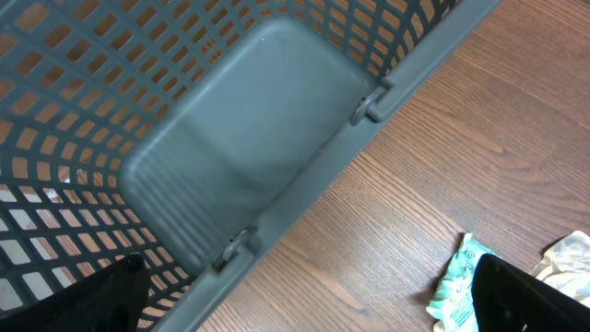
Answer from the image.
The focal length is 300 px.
how far do I still have to push forward to be even with the grey basket seen at (x=185, y=123)
Report lengths in centimetres. Format: JSON -> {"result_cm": 36.1}
Operator check: the teal packet seen at (x=449, y=308) left or right of TCP? Format: JSON -> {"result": "right"}
How far past the fingertips, in the pointing direction, is the teal packet seen at (x=449, y=308)? Report lengths in centimetres. Format: JSON -> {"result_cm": 17.7}
